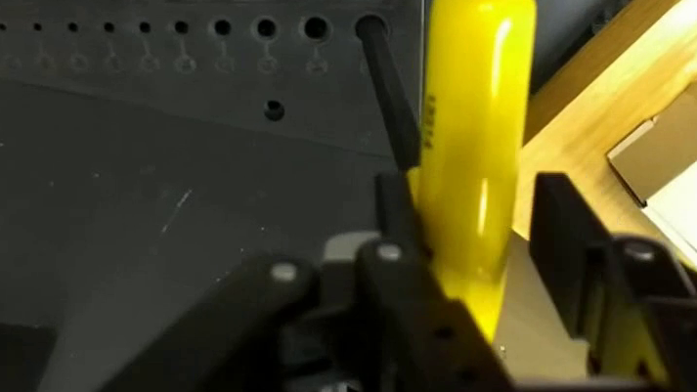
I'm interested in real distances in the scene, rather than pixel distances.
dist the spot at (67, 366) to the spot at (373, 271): 37.5 cm
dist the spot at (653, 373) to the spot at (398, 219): 5.9 cm
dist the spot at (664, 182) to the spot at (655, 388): 23.8 cm
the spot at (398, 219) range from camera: 14.3 cm
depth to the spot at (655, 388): 9.6 cm
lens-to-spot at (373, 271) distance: 12.2 cm
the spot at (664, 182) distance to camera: 31.1 cm
